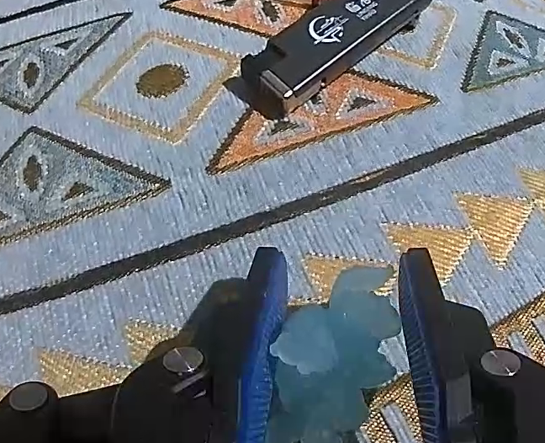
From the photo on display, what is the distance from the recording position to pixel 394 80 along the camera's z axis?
7.17 inches

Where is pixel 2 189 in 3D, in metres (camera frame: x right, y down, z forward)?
(-0.088, -0.007, 0.152)

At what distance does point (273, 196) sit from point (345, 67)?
57 mm

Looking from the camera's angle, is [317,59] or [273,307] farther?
[317,59]

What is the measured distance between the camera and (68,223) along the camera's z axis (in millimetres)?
148

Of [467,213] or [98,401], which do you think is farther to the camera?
[467,213]

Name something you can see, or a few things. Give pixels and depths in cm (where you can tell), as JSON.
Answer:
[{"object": "black lighter-shaped stick", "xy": [340, 36], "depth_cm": 17.0}, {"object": "pale blue translucent figurine", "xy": [331, 369]}, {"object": "patterned mat", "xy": [24, 175], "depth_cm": 15.5}]

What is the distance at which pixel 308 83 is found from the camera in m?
0.17

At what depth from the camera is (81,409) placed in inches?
2.99

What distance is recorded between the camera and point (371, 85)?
0.592ft

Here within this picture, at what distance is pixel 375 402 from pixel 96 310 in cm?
7.7

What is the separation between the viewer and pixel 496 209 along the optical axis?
156mm

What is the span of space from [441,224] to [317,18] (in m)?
0.08

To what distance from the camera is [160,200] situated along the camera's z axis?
153mm

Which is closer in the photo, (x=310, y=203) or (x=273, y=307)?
(x=273, y=307)

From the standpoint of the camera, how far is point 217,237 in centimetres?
14.8

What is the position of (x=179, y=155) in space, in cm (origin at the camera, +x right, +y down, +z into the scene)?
(-3.0, -2.0, 16.2)

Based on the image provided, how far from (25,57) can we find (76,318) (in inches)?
4.32
